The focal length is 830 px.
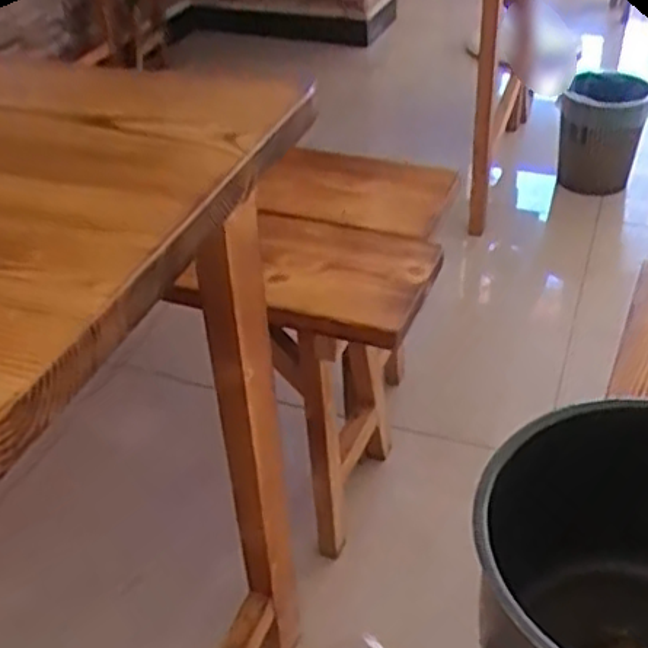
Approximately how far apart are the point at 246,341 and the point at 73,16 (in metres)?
0.839

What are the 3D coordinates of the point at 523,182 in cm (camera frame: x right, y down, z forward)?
(55.6, -39.4, 230.5)

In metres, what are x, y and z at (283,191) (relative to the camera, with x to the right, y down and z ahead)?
(-0.046, -0.150, 0.944)

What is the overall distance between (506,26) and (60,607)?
1422 mm

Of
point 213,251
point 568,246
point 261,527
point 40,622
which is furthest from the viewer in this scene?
point 568,246

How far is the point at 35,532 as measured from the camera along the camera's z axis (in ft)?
4.672

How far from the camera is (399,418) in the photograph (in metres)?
1.470

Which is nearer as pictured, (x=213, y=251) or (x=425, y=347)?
(x=213, y=251)

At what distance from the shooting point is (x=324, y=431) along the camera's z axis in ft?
3.289

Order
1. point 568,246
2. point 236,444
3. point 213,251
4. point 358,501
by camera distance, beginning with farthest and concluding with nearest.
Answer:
point 568,246
point 358,501
point 236,444
point 213,251

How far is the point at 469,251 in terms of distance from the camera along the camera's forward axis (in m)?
1.627

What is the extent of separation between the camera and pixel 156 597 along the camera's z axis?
1.633 meters

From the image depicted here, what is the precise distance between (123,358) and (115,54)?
1.699ft

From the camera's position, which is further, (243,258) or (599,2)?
(599,2)

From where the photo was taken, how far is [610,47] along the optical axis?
7.736 feet

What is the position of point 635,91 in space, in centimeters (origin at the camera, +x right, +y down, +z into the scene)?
(60.6, -45.3, 160.8)

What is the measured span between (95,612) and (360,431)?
74.8 cm

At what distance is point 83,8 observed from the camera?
4.337 ft

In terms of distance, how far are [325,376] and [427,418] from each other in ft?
1.894

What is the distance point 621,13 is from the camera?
2.310 meters

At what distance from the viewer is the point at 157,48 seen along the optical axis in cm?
156.6

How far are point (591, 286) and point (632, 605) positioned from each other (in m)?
1.000

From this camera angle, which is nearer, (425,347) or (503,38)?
(425,347)
